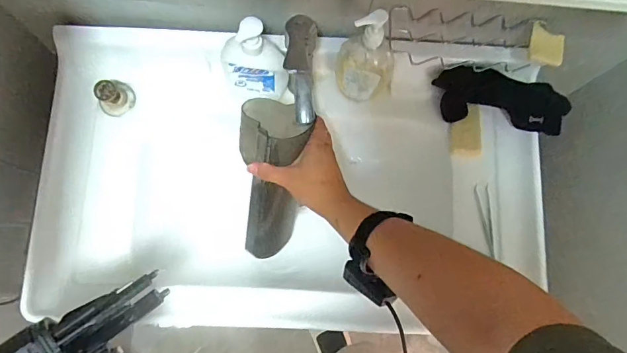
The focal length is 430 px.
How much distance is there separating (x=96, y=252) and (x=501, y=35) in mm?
747

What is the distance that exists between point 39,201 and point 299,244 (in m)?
0.433

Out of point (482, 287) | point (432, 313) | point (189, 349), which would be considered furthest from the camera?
point (189, 349)

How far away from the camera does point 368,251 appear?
49.0cm

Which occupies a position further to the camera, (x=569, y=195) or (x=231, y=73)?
(x=569, y=195)

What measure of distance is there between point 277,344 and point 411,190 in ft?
2.858

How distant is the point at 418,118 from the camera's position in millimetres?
762

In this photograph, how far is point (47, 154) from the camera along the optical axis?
694 mm

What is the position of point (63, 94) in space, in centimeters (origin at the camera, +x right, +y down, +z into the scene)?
(-41.6, -13.6, 71.3)

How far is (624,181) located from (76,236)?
0.937 m

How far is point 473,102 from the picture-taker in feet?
2.555

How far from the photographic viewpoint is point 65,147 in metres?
0.709

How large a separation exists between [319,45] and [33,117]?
21.46 inches

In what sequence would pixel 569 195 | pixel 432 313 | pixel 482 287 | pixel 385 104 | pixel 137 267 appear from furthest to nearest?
pixel 569 195
pixel 385 104
pixel 137 267
pixel 432 313
pixel 482 287

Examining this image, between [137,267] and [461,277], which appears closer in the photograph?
[461,277]

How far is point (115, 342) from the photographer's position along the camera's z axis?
1356 millimetres

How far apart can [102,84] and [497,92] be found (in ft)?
2.225

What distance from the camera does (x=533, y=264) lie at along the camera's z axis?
0.690 metres

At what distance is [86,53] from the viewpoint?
28.28 inches

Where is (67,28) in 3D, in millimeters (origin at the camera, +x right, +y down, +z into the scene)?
(-404, -242, 702)

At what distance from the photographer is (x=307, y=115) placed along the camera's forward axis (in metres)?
0.637

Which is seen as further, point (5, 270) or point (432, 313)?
point (5, 270)

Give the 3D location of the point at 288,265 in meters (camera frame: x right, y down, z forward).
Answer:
(-0.047, 0.163, 0.787)
